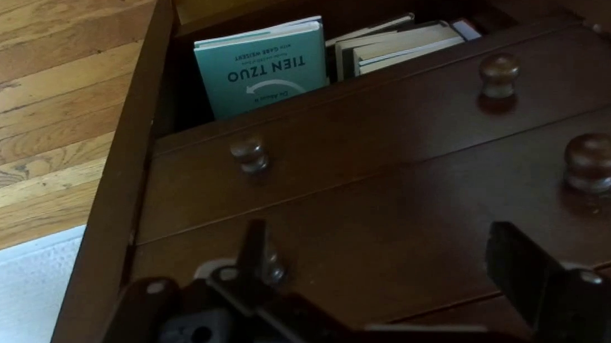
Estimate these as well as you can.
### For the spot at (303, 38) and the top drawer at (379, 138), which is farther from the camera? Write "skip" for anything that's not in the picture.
The farther one is the spot at (303, 38).

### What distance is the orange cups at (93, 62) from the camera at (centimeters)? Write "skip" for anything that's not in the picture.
skip

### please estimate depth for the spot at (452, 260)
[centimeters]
It's 21.8 centimetres away.

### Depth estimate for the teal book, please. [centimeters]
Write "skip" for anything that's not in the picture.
It's about 52.9 centimetres away.

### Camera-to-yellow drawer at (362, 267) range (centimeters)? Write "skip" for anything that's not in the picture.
skip

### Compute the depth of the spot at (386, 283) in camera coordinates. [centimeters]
Somewhere near 21.8 centimetres.

